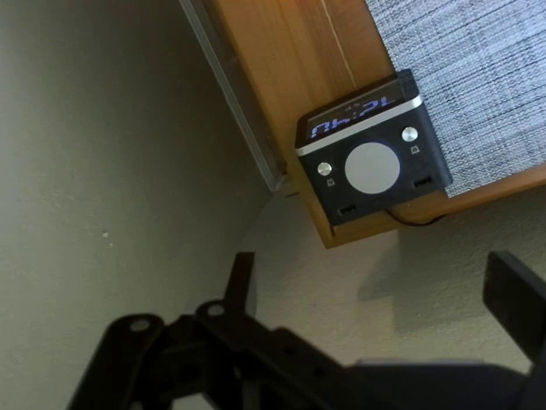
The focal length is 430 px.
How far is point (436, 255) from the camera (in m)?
0.465
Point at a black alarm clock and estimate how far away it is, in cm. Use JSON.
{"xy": [377, 135], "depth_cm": 30.0}
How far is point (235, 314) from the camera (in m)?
0.114
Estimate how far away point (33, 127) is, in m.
0.443
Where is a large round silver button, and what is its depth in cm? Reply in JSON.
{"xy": [372, 168], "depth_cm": 30.8}
